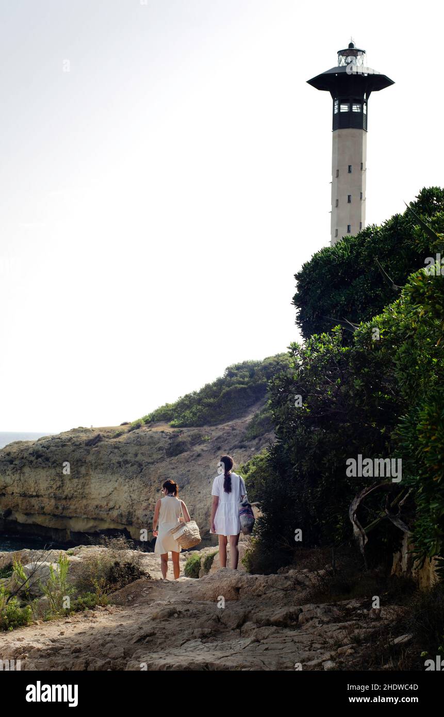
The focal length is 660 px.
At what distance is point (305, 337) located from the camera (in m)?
20.8

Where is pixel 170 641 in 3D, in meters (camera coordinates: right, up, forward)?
(-0.69, -3.79, 8.86)

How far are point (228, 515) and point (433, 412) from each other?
6.51 meters

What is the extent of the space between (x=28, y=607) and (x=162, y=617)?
2559mm

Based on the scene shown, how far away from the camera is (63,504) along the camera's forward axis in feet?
128

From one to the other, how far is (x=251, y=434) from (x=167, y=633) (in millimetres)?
25573

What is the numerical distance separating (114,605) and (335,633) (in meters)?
4.76

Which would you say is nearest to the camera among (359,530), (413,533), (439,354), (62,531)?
(413,533)

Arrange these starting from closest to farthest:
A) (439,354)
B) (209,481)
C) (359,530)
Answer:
(439,354)
(359,530)
(209,481)

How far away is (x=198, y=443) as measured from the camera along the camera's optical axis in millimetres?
37469

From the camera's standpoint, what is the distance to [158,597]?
12062 mm

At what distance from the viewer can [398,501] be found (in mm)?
10820

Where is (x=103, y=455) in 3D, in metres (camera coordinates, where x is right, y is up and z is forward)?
(-6.85, -5.64, 38.34)

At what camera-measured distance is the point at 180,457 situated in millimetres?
36094

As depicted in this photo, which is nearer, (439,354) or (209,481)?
(439,354)

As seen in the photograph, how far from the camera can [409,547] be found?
390 inches

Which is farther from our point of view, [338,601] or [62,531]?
[62,531]

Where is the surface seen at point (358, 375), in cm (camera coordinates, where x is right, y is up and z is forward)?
(239, -30, 1158)

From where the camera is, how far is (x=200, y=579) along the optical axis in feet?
41.2

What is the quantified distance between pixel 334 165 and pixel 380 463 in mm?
31546

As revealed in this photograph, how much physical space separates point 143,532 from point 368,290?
868cm

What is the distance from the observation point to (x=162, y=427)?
1617 inches

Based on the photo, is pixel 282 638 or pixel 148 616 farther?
pixel 148 616
